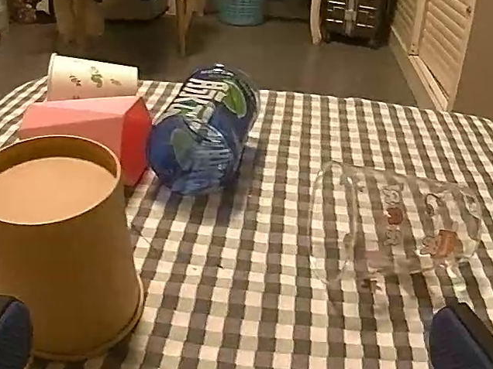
In this wrist-camera shot, is the brown paper cup located at (67,268) to the right or the left of the bottle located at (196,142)?
1. right 2. left
2.
Moving the bottle toward the white cup located at (71,76): is that a move to the left or to the right in this view?
1. right 2. left
2.
vertically in the picture, does the white cup located at (71,76) go down or up to reach the bottle?
1. down 2. up
1.
